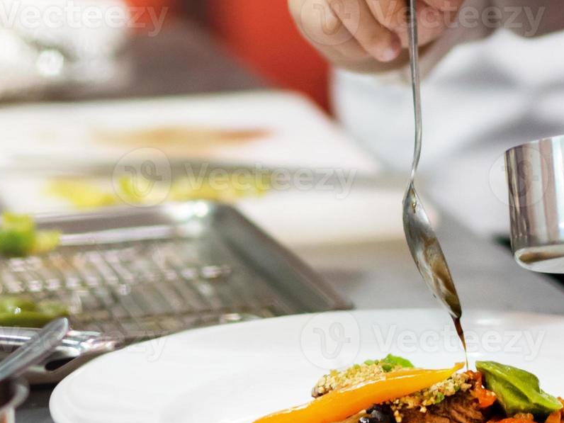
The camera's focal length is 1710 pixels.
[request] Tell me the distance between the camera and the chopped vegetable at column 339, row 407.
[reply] 0.712 metres.
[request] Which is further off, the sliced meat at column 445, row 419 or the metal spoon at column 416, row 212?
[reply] The metal spoon.
